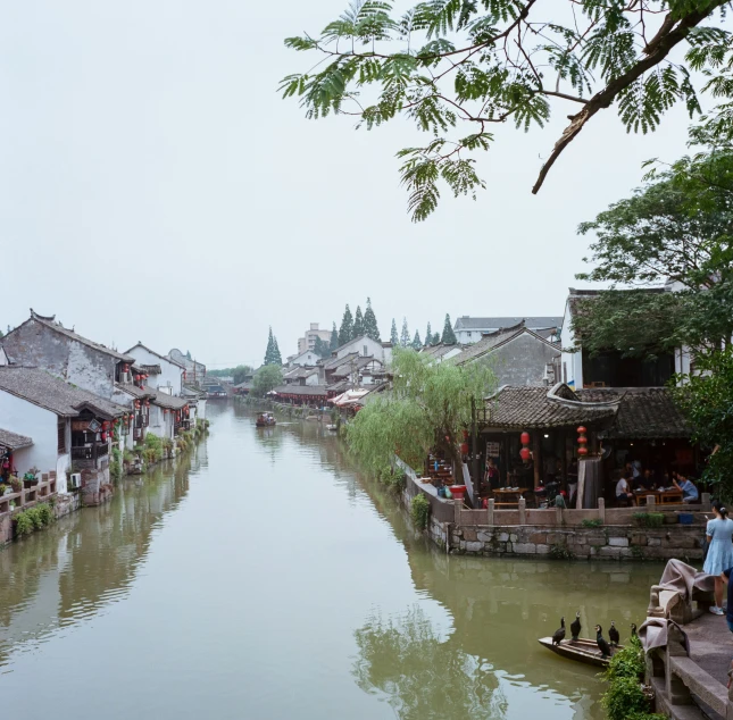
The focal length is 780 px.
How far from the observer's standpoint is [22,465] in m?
21.3

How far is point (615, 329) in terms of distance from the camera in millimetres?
17250

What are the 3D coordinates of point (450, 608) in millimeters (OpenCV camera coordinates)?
(1524, 4501, 14086)

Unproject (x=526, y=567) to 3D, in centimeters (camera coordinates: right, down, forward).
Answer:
(330, 427, 1600)

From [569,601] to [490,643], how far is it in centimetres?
242

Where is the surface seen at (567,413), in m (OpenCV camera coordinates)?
(4.57, 1.23, 17.67)

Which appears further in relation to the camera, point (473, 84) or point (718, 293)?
point (718, 293)

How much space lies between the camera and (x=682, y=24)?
10.8 ft

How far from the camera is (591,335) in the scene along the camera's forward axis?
61.0 feet

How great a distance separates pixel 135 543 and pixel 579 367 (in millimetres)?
12350

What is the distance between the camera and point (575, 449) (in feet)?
66.0

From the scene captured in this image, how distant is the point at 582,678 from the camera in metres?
10.4

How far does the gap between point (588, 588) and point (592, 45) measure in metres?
12.9

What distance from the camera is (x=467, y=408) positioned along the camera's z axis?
19703 millimetres

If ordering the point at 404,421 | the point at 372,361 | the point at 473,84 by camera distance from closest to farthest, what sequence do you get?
the point at 473,84 < the point at 404,421 < the point at 372,361

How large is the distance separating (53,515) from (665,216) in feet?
55.5

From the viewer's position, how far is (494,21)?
313cm

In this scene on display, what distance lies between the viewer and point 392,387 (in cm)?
2180

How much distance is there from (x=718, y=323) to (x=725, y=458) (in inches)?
192

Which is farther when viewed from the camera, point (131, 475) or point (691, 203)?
point (131, 475)

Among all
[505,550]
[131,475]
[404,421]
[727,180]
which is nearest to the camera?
[727,180]

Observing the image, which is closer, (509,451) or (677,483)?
(677,483)

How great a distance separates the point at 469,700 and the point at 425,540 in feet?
28.3
